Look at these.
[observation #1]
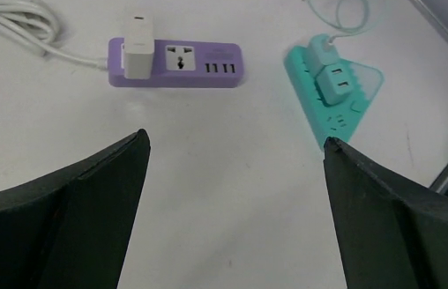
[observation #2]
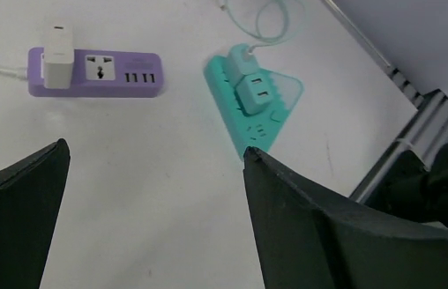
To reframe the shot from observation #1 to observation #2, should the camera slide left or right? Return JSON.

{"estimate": "right"}

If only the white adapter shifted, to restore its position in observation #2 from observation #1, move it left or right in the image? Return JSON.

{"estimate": "left"}

